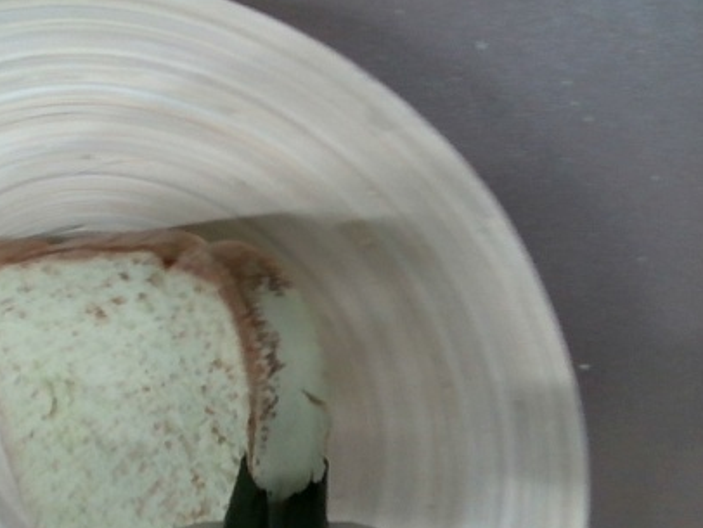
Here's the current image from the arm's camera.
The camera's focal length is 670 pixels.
### Depth of the toast seen at (115,388) from the viewer?
18.1 cm

### Point to the plate, then give the depth in cm.
(463,283), 18.9 cm

### Along the viewing direction, how far away is the spot at pixel (89,445)?
18.9 cm

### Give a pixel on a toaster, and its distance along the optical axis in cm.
I don't see any toaster in this image.

